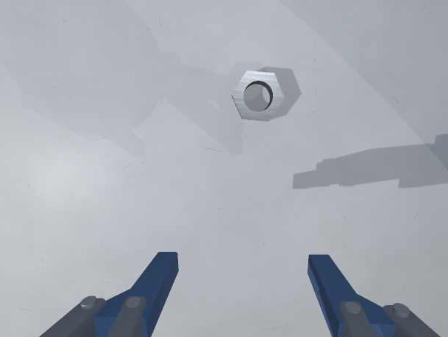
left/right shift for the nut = 1.8 centimeters right
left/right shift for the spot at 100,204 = 11.7 centimeters left
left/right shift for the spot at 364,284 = 10.8 centimeters right
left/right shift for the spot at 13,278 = 20.2 centimeters left
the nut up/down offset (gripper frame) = 8.3 centimeters up
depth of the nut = 17.6 centimeters
